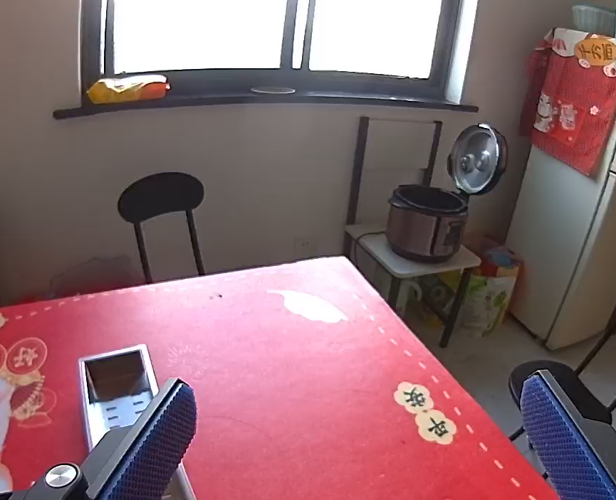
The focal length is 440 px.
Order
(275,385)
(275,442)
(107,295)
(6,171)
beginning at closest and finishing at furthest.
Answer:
(275,442) → (275,385) → (107,295) → (6,171)

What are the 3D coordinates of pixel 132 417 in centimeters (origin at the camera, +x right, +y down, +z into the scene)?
(-22.3, 20.4, 49.0)

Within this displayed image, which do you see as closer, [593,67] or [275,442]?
[275,442]

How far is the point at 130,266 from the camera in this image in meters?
1.43

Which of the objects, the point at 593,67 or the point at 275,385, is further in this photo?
the point at 593,67

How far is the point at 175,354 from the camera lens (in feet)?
1.97

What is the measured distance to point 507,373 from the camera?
1608mm

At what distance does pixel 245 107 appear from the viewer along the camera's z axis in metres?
1.37

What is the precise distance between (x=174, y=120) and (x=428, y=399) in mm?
1121

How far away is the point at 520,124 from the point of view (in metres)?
1.74

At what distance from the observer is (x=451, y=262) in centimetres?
150.5

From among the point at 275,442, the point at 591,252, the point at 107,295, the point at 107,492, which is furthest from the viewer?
the point at 591,252

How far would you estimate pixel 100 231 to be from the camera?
135.1 cm

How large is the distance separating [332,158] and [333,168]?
0.134ft

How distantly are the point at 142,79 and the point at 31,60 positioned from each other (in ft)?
1.22

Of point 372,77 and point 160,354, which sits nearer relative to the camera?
point 160,354

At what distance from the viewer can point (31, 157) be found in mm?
1156

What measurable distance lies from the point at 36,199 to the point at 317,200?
1002 mm

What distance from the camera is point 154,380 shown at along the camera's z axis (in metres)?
0.50

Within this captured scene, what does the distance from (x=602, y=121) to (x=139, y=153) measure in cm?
163.1

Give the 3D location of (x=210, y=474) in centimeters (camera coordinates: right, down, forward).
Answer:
(-11.3, 24.5, 43.2)

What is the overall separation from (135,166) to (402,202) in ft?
2.89

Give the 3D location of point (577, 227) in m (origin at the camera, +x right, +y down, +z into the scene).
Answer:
(1.069, -0.099, 1.524)
